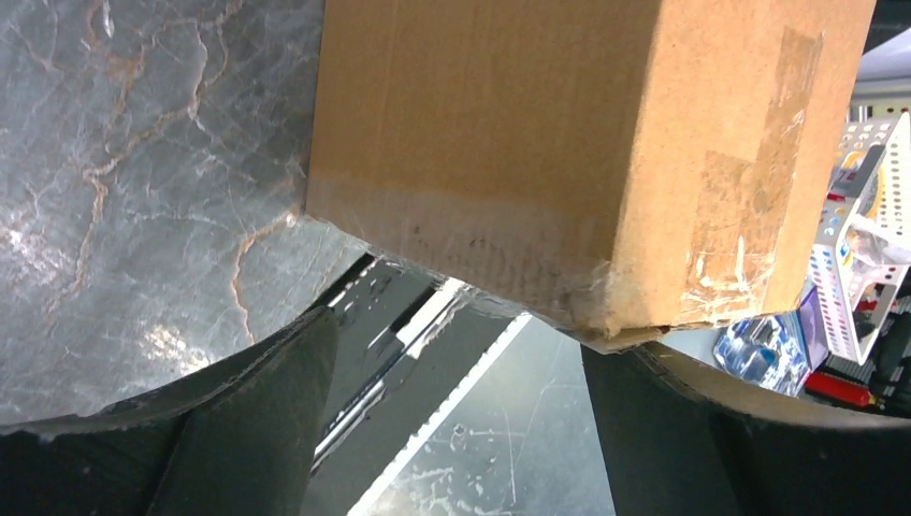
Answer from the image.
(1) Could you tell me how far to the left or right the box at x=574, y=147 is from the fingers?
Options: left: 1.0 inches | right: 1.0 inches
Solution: right: 1.0 inches
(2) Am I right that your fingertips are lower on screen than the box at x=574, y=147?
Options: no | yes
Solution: yes
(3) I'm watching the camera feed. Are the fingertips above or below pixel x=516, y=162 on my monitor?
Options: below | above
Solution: below
